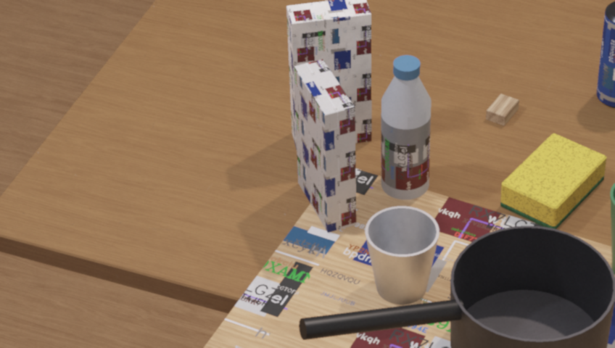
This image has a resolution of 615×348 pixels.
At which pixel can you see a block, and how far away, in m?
(502, 109), 2.111 m

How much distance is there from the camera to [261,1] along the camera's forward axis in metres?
2.326

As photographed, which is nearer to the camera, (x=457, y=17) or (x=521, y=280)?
(x=521, y=280)

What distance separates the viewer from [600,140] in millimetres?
2087

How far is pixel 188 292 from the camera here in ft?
6.313

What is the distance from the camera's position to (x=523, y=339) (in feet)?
5.613

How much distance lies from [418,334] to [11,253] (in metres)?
0.494

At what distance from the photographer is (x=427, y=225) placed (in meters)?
1.874

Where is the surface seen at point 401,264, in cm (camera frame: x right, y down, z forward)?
(10.0, 9.6, 183.1)

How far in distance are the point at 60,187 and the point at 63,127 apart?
0.368 ft

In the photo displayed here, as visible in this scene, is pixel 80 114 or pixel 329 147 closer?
pixel 329 147

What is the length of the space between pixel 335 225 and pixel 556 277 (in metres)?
0.266

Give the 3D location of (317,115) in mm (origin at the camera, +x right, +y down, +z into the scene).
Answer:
(11, -64, 1888)

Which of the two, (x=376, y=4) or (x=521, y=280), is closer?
(x=521, y=280)

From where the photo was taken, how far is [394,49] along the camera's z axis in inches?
88.05

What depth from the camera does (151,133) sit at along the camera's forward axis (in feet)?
6.956

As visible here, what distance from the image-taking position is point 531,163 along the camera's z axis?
2002 millimetres

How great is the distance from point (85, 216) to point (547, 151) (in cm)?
54.5

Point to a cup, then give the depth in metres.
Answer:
(402, 252), 1.911 metres
